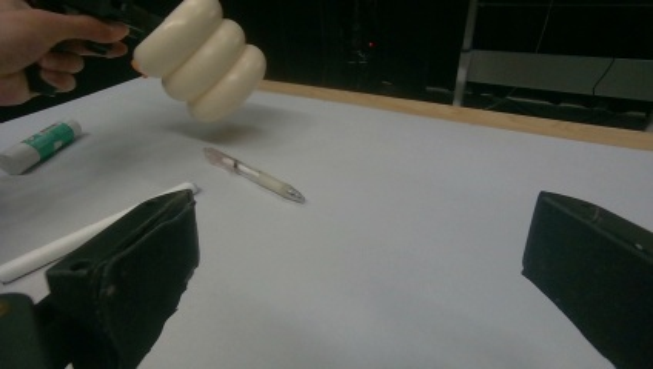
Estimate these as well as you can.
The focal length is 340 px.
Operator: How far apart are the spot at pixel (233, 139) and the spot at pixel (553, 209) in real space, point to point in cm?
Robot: 35.9 centimeters
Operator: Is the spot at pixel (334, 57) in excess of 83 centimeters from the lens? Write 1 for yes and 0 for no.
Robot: 1
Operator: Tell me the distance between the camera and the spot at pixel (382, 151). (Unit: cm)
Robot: 35.0 centimeters
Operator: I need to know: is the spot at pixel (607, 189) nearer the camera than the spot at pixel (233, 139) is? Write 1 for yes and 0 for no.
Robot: 1
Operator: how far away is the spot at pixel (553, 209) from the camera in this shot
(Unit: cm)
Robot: 8.1 centimeters
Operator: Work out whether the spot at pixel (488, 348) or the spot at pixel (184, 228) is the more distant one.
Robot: The spot at pixel (488, 348)
